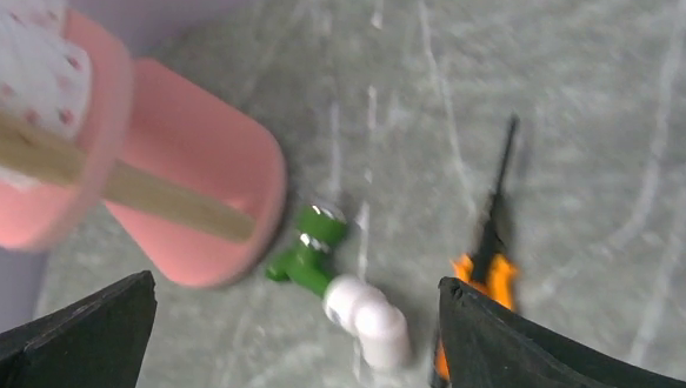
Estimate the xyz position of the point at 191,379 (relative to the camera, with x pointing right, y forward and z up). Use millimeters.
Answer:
(-147, 476, -179)

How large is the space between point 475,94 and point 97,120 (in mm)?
278

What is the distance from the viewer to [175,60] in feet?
2.173

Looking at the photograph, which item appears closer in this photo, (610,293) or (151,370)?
(610,293)

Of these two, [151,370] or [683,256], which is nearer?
[683,256]

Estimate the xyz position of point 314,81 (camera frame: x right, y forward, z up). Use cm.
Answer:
(-2.9, 51.1, 11.0)

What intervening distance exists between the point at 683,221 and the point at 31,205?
421mm

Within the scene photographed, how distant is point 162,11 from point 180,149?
21.7cm

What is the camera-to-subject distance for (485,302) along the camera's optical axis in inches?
4.66

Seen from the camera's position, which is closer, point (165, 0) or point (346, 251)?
point (346, 251)

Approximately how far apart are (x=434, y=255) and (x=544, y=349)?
0.976ft

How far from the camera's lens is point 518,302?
343mm

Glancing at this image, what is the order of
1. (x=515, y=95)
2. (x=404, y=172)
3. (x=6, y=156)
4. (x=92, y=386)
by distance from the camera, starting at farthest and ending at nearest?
(x=404, y=172) → (x=515, y=95) → (x=6, y=156) → (x=92, y=386)

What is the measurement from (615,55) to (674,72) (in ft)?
0.125

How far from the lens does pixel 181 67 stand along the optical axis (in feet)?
2.134

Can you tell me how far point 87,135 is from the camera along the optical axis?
320 mm

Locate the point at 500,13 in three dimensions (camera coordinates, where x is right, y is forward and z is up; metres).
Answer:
(0.125, 0.422, 0.143)

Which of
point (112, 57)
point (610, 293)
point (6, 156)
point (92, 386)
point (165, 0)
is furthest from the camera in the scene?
point (165, 0)

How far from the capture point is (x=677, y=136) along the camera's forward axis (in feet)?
1.073

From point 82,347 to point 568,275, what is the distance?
0.306 metres

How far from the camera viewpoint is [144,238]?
53.8 centimetres

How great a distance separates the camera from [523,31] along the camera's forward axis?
407 mm

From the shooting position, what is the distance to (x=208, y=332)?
48.2 centimetres
